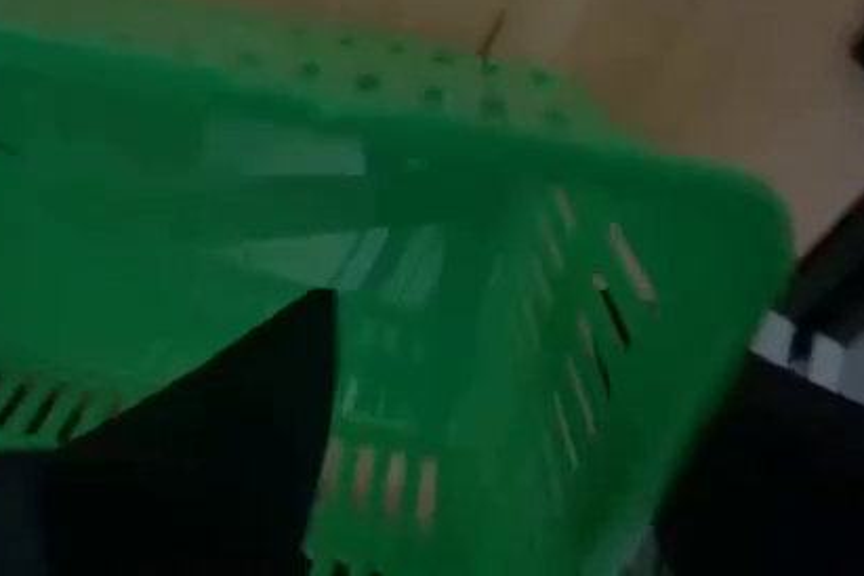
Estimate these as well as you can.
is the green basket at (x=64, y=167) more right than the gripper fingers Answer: no
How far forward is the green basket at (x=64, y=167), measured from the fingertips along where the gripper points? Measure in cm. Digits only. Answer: 3.3
